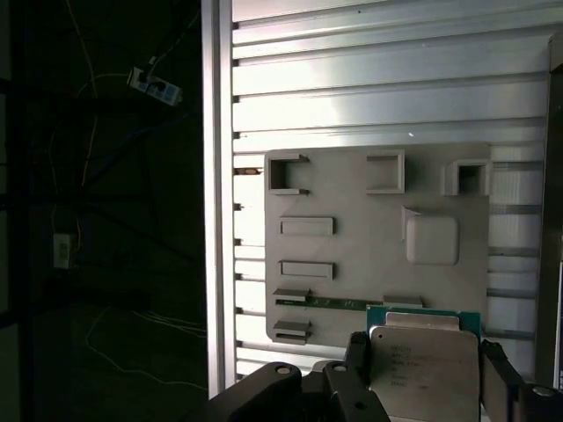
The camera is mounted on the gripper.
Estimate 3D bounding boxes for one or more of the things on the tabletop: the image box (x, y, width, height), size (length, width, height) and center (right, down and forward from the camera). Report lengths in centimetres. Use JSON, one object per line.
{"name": "gray plastic board", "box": [265, 143, 225, 203], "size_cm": [20.8, 19.6, 13.8], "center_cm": [6.9, 4.0, 27.9]}

